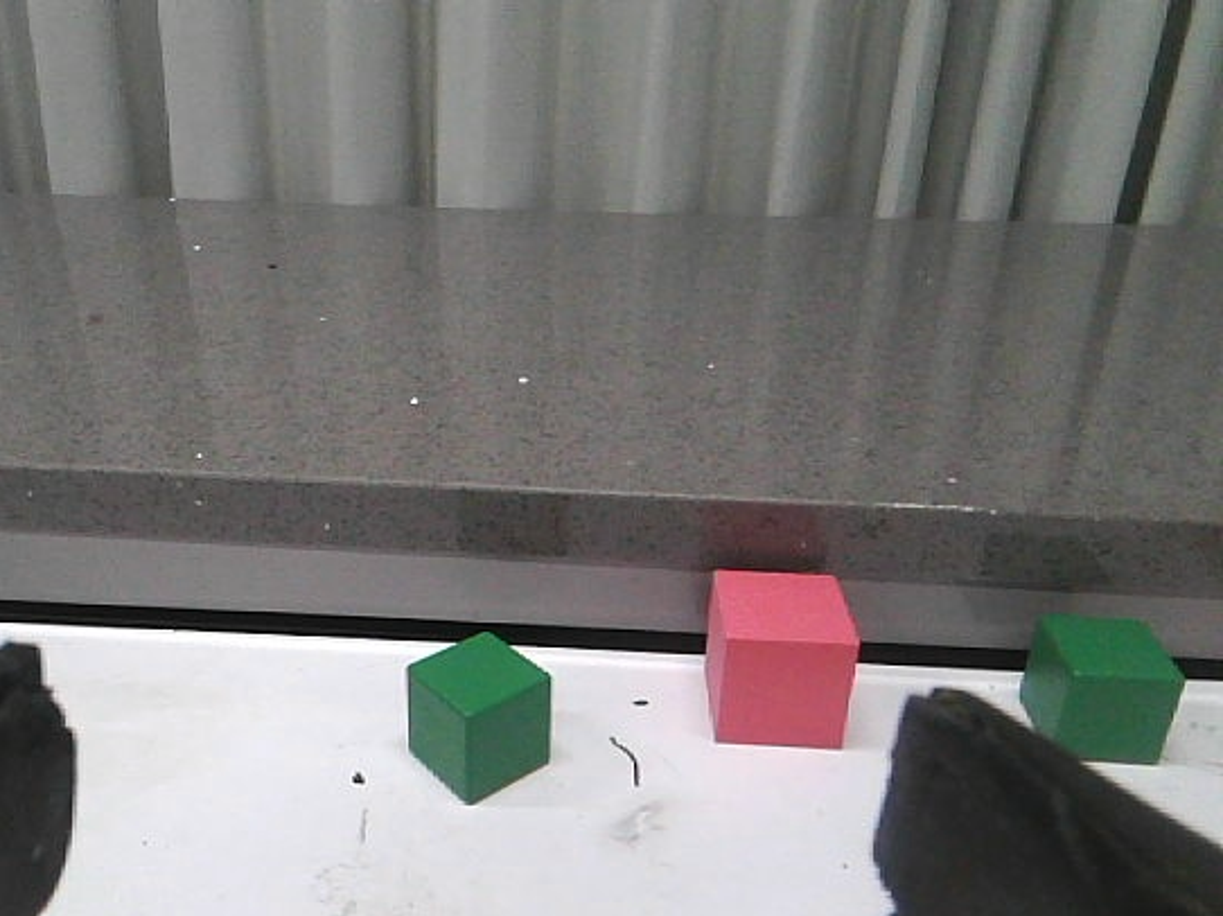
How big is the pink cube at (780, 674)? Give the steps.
Actual size ≈ 8.1 cm
Opposite edges: (777, 742), (787, 573)
Apparent size = √((787 − 777)² + (742 − 573)²) = 169 px
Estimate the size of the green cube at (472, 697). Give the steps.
Actual size ≈ 6.5 cm
Opposite edges: (448, 648), (513, 780)
Apparent size = √((513 − 448)² + (780 − 648)²) = 147 px
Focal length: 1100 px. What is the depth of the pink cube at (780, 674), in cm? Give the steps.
Depth = focal length × actual size ÷ apparent size = 1100 × 8.1 ÷ 169 = 52.7 cm
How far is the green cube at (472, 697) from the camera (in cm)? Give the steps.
Depth = focal length × actual size ÷ apparent size = 1100 × 6.5 ÷ 147 = 48.6 cm
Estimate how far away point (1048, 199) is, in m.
1.11
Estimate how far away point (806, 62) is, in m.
1.05
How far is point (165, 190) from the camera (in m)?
1.20
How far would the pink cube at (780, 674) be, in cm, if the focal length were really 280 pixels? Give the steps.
Depth = focal length × actual size ÷ apparent size = 280 × 8.1 ÷ 169 = 13.4 cm
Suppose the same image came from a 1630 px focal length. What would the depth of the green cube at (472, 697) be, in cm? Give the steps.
Depth = focal length × actual size ÷ apparent size = 1630 × 6.5 ÷ 147 = 72.1 cm
